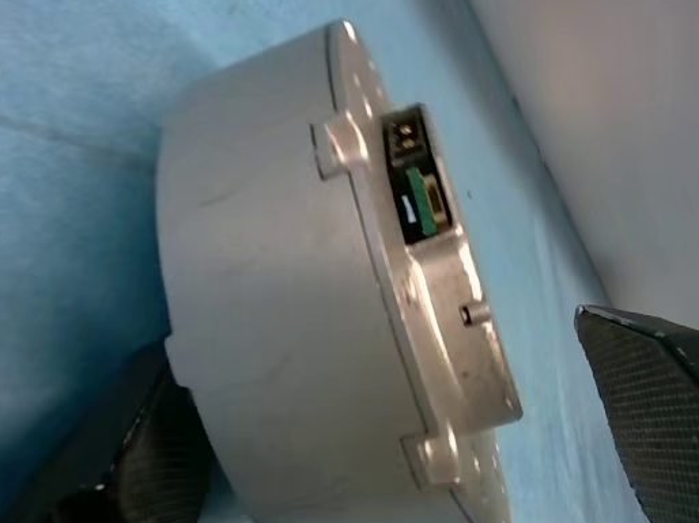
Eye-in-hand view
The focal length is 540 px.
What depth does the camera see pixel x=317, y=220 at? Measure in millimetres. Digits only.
68

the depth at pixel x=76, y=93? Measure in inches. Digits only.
3.6

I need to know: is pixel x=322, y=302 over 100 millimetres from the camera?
No

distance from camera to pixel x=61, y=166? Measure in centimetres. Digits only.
8.6

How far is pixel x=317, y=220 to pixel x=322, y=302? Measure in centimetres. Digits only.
1.0

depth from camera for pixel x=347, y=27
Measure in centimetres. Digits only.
9.2

